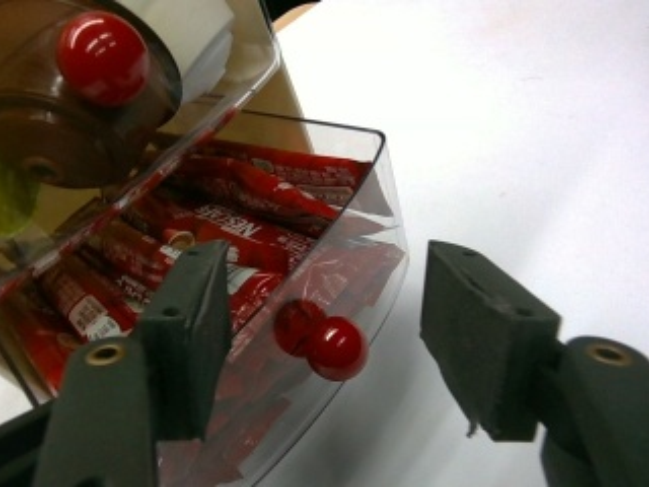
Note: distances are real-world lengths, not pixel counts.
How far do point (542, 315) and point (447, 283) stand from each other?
0.02 m

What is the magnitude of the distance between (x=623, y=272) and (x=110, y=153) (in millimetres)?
189

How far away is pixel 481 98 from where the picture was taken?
0.29m

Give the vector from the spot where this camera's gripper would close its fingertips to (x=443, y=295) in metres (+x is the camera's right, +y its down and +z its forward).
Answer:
(0.024, 0.003, -0.019)

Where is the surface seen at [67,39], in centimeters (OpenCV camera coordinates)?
(-4.9, -3.9, 8.1)

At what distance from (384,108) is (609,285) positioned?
0.617 feet

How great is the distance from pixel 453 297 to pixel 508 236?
0.427 ft

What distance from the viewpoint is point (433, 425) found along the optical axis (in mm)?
157

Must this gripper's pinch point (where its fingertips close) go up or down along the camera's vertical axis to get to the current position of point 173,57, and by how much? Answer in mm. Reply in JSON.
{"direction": "up", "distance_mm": 56}

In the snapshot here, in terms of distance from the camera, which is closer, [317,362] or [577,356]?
[577,356]

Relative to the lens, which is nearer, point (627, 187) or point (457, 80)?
point (627, 187)

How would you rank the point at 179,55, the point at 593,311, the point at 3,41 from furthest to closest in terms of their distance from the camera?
the point at 593,311, the point at 179,55, the point at 3,41

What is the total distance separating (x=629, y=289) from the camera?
175 mm

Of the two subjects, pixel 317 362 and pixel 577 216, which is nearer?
pixel 317 362

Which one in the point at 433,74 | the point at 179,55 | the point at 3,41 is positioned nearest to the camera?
the point at 3,41

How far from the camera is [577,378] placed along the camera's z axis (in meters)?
0.06

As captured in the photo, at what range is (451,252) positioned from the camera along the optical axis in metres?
0.10

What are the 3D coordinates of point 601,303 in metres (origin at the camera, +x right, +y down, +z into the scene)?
(0.104, 0.023, 0.174)

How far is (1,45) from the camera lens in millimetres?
92

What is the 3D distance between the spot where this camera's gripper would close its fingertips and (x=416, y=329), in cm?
8.5

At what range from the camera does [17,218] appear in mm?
111

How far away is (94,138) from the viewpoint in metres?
0.10

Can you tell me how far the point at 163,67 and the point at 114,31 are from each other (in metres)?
0.03

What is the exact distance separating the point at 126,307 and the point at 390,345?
104 millimetres

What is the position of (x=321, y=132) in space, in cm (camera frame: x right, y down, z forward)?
(-0.1, -4.0, 16.0)

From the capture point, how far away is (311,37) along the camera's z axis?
1.494 ft

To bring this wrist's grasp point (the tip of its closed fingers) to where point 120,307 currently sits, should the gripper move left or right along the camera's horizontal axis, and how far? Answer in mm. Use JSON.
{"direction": "left", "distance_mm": 62}
